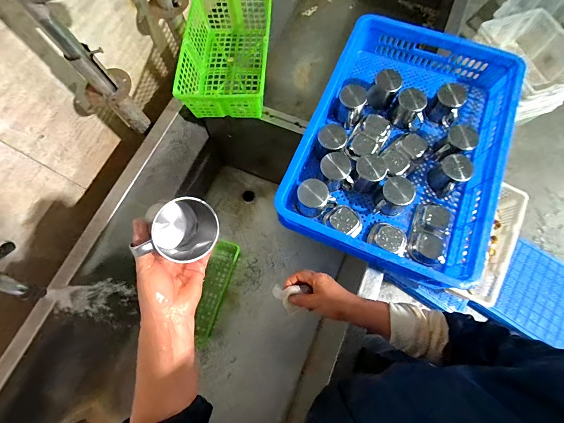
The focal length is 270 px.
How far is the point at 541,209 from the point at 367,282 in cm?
132.0

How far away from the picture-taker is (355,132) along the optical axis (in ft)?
2.22

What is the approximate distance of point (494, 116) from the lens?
2.123 feet

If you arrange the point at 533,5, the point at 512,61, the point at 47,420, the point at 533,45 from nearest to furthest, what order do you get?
1. the point at 512,61
2. the point at 47,420
3. the point at 533,45
4. the point at 533,5

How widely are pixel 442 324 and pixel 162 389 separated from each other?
0.37 m

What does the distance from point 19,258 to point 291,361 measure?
81.5 cm

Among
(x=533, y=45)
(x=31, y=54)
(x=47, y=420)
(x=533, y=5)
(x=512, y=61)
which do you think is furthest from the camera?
(x=533, y=5)

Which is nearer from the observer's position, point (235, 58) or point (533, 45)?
point (235, 58)

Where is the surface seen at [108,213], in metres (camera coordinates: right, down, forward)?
(-0.417, 0.004, 0.651)

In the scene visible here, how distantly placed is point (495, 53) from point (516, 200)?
0.61 metres

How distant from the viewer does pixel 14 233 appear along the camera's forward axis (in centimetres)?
65.3

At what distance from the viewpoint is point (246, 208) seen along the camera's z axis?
1.04 meters

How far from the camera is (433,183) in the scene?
0.65 metres

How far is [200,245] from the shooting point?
37.2 cm

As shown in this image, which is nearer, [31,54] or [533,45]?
[31,54]

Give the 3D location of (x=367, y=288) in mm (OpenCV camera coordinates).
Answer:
(185, 167, 586)

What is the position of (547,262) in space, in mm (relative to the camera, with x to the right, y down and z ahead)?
(1204, 230, 1228)

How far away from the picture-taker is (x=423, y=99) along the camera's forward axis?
2.085 ft

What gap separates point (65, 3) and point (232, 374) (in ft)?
3.44

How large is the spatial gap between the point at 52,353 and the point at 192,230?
60.7cm

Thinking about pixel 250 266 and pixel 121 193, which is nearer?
pixel 121 193

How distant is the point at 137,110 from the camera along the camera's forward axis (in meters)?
0.70

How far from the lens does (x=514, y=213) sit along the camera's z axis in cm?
100.4
